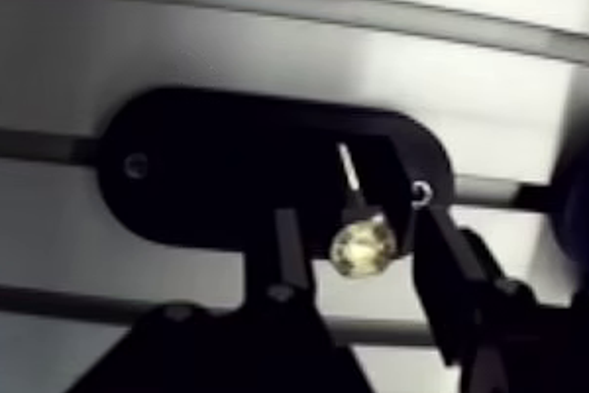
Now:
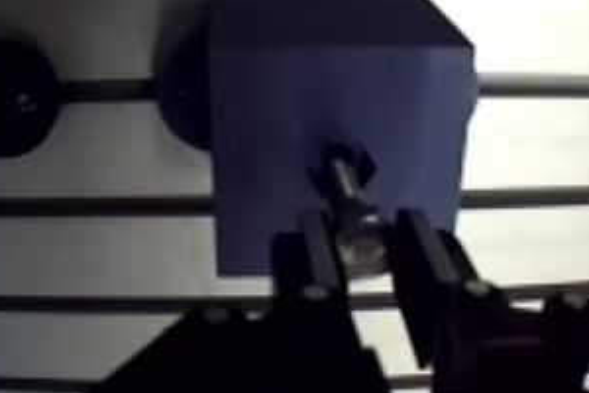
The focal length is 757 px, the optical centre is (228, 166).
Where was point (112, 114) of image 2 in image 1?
[494, 224]
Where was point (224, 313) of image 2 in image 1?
on the gripper
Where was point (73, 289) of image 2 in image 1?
out of view
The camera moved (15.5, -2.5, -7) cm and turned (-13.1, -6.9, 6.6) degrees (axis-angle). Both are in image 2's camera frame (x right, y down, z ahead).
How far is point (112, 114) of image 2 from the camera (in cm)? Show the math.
Same point in image 1: (494, 224)
Lens distortion: too large to triangulate
Depth by eye ≈ 28.8 cm
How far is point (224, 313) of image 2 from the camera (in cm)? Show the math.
Same point in image 1: it moves with the camera, so can't triangulate
Depth by eye ≈ 13.1 cm
